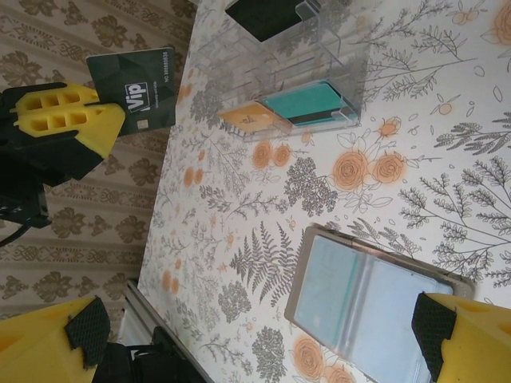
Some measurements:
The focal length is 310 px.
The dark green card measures 5.4 centimetres across.
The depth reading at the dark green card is 22.3 centimetres.
